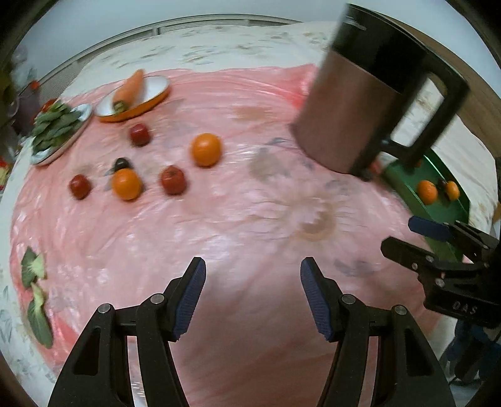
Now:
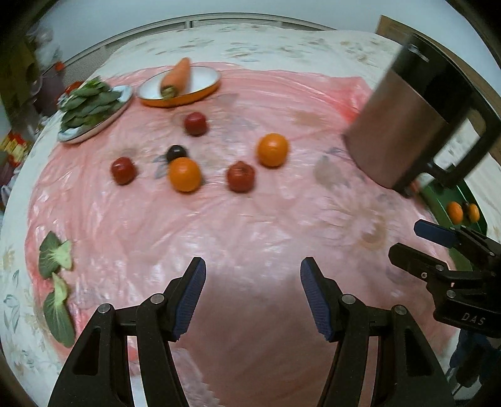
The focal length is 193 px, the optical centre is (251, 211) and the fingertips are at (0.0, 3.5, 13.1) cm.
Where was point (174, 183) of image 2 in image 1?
[118, 193]
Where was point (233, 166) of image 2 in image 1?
[165, 171]
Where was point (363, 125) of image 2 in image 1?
[309, 110]
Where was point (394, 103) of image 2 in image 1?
[338, 82]
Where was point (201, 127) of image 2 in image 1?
[143, 137]
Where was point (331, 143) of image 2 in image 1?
[274, 134]
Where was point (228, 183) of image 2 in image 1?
[163, 187]
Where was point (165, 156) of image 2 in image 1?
[113, 168]
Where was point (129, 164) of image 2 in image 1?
[83, 180]
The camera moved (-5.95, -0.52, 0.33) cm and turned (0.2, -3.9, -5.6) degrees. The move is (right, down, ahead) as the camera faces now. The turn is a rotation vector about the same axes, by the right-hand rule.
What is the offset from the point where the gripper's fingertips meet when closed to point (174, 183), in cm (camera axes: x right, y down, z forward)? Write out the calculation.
Match in image 1: (118, 193)
Lens distortion: too large to triangulate
Depth ≈ 18.9 cm
Right of the camera ≈ -8.0 cm
Down from the camera ≈ -2.9 cm
From the fingertips = (right, down, depth) - fingertips = (-8.0, -2.9, 18.9) - (0.0, 3.5, 13.1) = (-8.0, -6.4, 5.8) cm
If I closed now, would that point be between the fingertips? no
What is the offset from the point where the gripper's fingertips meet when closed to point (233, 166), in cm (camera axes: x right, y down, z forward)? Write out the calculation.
Match in image 1: (165, 171)
Lens distortion: too large to triangulate
Depth ≈ 19.3 cm
Right of the camera = (x - centre x) · depth / focal length = (233 - 251) · 19.3 / 193 = -1.8 cm
Down from the camera = (y - centre y) · depth / focal length = (166 - 211) · 19.3 / 193 = -4.5 cm
From the fingertips = (right, down, depth) - fingertips = (-1.8, -4.5, 19.3) - (0.0, 3.5, 13.1) = (-1.8, -8.0, 6.2) cm
If I closed now, would that point be between the fingertips? no
